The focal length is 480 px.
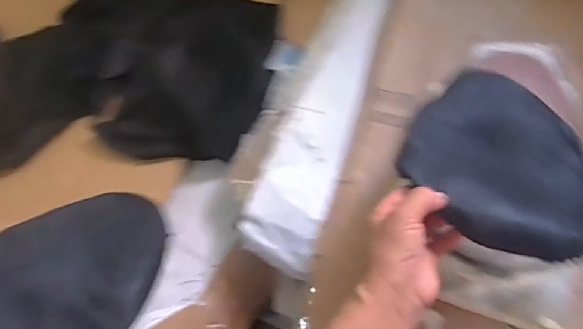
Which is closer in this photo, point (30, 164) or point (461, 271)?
point (461, 271)

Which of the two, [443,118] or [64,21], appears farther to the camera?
[64,21]

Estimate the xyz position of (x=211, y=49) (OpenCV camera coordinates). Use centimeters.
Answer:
(-13.6, -19.5, 82.6)

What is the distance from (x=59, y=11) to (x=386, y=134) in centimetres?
65.6

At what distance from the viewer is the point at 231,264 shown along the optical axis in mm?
789

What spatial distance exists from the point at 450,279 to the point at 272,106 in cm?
39.9

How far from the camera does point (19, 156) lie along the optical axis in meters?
0.879

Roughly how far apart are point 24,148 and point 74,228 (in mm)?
239

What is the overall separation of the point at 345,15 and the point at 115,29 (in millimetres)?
410

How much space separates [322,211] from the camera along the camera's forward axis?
710 millimetres

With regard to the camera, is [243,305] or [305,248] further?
[243,305]

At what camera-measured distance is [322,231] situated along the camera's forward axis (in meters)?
0.691

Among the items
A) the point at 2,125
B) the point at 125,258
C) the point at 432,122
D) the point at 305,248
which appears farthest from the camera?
the point at 2,125

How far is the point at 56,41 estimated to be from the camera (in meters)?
0.874

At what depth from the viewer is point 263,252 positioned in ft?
2.328

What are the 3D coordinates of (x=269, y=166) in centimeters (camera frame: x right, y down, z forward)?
(-3.4, 0.3, 75.2)

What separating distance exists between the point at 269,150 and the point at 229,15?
283 mm

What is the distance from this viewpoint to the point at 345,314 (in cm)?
37.3

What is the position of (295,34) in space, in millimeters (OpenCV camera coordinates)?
(10, -279, 1039)

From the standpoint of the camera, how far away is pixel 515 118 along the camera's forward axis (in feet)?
1.887

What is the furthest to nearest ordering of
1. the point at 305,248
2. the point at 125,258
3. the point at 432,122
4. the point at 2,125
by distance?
the point at 2,125
the point at 125,258
the point at 305,248
the point at 432,122

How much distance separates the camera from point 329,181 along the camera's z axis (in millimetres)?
727

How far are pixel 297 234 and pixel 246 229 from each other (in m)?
0.076
